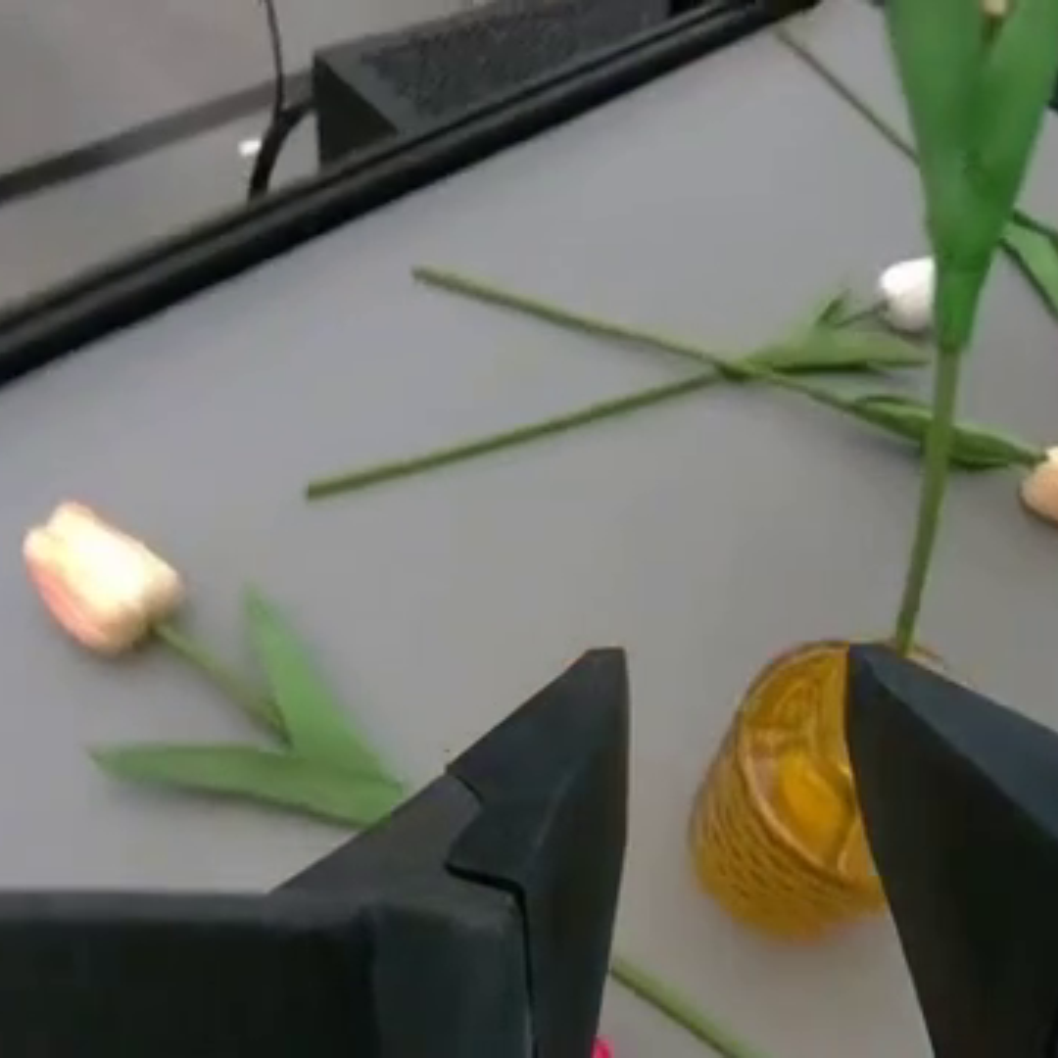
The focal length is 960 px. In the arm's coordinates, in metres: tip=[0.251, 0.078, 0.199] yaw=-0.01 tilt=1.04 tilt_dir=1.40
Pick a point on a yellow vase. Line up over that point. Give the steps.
Yellow vase: at (792, 780)
Where the gripper would land: (496, 1042)
Error right in the image ≈ 0.062 m
Error up in the image ≈ 0.050 m
Image right, in the arm's axes = (cos(yaw), sin(yaw)) = (cos(-0.01), sin(-0.01)) = (1.000, -0.010)
Image up, in the arm's axes = (-sin(yaw), cos(yaw)) = (0.010, 1.000)
Move = error right * image right + error up * image up = 0.062 * (1.000, -0.010) + 0.050 * (0.010, 1.000) = (0.062, 0.049) m
Target = tip + move = (0.251, 0.078) + (0.062, 0.049) = (0.313, 0.127) m
Distance to move = sqrt(0.062^2 + 0.049^2) = 0.079 m
Lined up before moving (within 0.02 m)? 0.079 >= 0.02, so no
